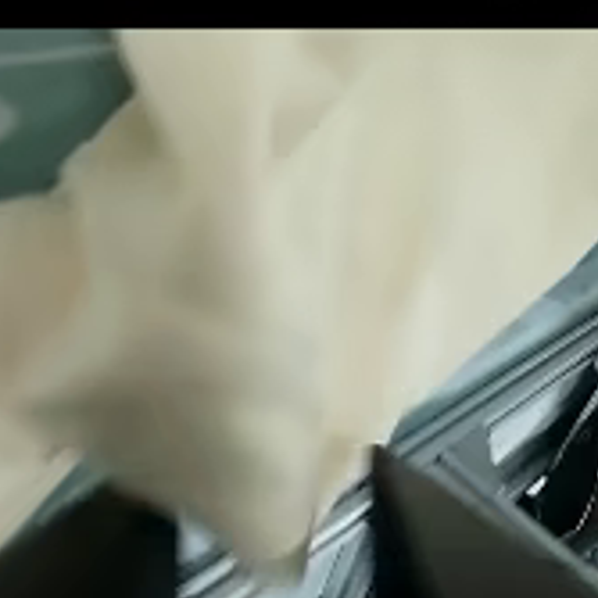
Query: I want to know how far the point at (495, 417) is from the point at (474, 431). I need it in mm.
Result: 28 millimetres
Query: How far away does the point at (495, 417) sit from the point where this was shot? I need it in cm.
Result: 45.7 centimetres
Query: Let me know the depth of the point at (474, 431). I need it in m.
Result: 0.434 metres
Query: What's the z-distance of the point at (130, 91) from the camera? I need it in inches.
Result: 6.3 inches
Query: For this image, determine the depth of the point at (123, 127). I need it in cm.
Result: 16.0 centimetres
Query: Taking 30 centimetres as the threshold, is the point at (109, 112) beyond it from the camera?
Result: nope
